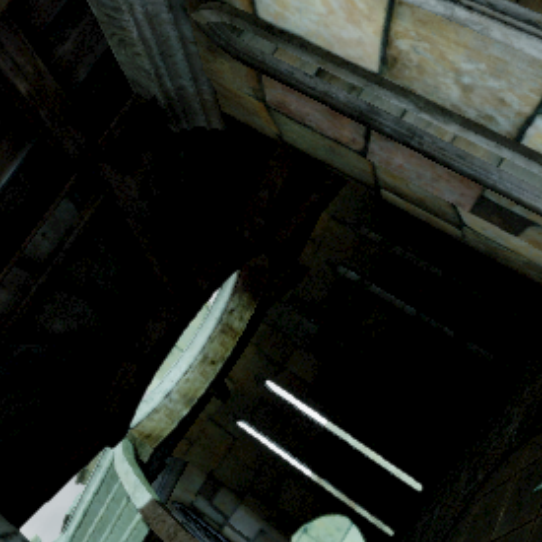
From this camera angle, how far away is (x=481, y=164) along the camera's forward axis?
298 cm

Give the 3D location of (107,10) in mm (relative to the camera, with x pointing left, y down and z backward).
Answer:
(903, -1414, -3324)

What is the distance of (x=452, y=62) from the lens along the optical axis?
246cm

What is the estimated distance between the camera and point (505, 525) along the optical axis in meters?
7.32

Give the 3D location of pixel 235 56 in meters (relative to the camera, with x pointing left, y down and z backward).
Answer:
(0.20, -1.12, -3.27)

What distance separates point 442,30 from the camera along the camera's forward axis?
2.34m

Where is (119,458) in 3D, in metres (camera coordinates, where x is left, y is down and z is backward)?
(2.13, 2.58, -8.49)

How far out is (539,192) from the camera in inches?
115

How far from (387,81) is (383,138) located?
51cm

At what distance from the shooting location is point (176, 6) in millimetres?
3231

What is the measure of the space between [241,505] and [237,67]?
9753 mm

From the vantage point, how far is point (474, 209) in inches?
134

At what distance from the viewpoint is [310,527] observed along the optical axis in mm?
11517

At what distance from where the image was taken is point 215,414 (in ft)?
40.1

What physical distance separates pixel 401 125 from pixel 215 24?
1.05 meters

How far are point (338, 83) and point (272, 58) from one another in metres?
0.36

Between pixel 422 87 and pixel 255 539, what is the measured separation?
35.2ft
